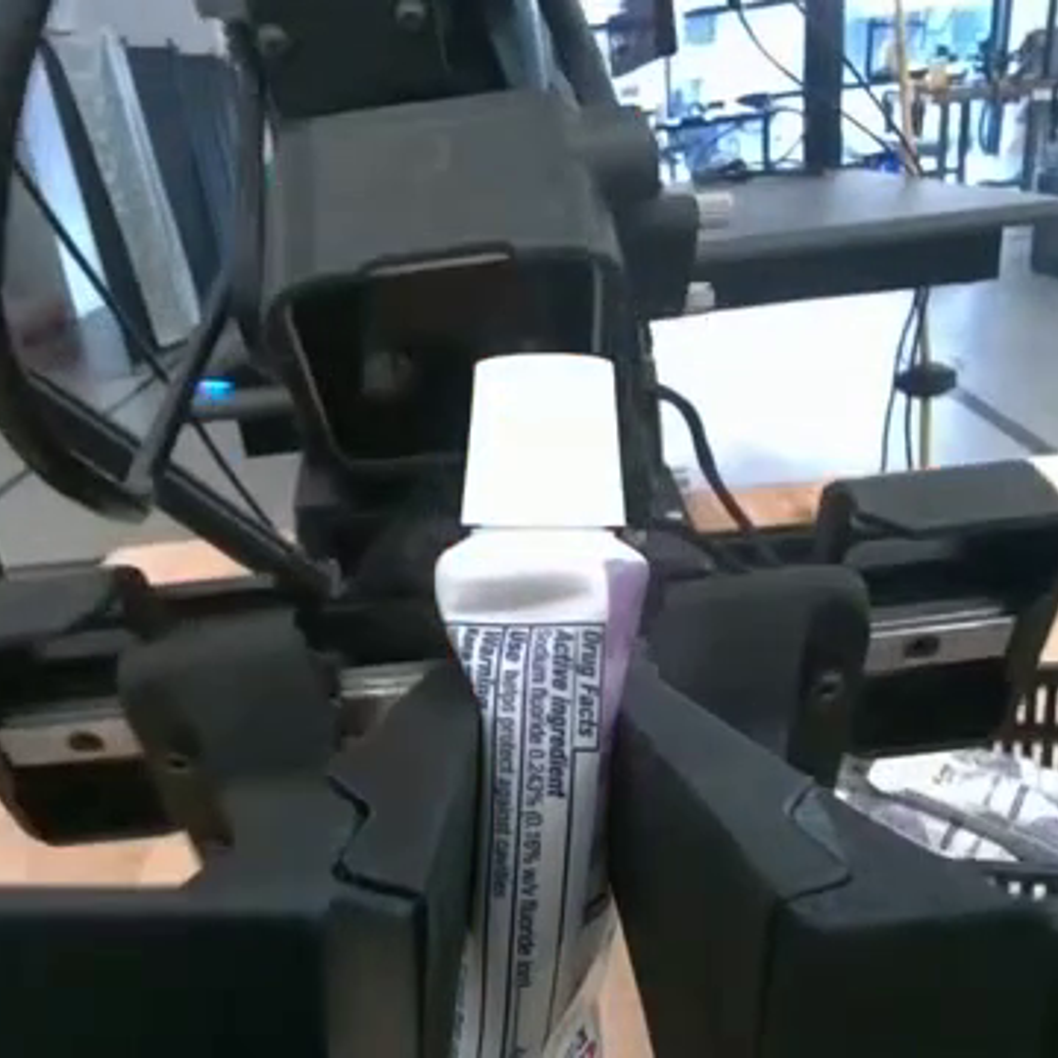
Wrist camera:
width across the cap at (545, 415) ... 15 millimetres
the cap at (545, 415) depth (from camera) ... 97 millimetres
